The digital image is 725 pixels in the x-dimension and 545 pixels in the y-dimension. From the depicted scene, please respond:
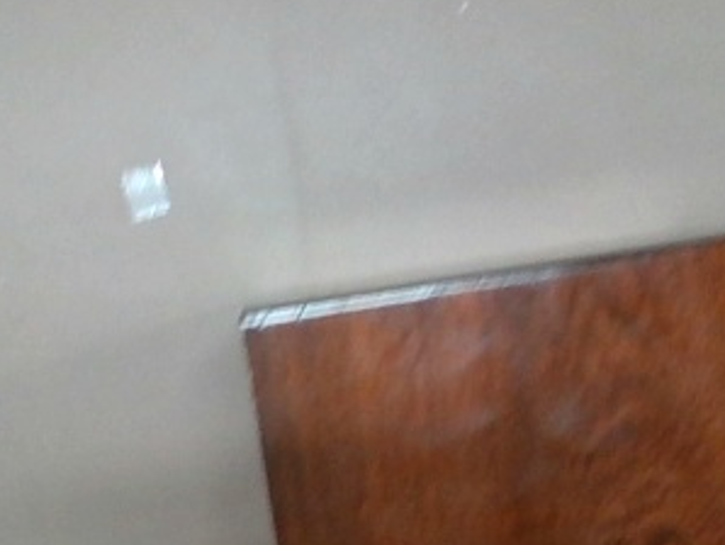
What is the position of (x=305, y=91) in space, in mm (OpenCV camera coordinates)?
(-36, -112, 582)

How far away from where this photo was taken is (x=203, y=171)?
0.578 m

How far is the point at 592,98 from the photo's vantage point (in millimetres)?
597

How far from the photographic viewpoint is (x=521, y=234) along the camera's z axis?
594mm

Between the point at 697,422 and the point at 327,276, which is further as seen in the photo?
the point at 327,276

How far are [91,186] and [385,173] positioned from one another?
0.597 feet

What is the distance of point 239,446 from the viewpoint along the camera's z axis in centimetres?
58.2

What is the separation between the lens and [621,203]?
0.600 m

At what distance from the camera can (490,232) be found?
0.593 meters

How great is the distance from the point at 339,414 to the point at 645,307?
0.130 metres

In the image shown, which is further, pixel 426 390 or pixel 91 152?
pixel 91 152

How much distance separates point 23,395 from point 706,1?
0.492 metres

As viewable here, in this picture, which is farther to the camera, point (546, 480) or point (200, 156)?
point (200, 156)

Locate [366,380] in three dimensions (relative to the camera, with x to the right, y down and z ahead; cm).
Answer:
(0.1, 4.3, 37.7)

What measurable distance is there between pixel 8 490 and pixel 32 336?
0.096 metres

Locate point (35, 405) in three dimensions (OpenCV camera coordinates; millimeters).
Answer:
(-203, 82, 571)

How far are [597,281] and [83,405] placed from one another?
0.336 m

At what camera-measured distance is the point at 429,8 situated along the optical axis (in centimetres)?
58.8

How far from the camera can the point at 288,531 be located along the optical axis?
1.226ft

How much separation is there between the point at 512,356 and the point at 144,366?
0.907 ft

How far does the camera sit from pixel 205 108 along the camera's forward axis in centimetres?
57.7
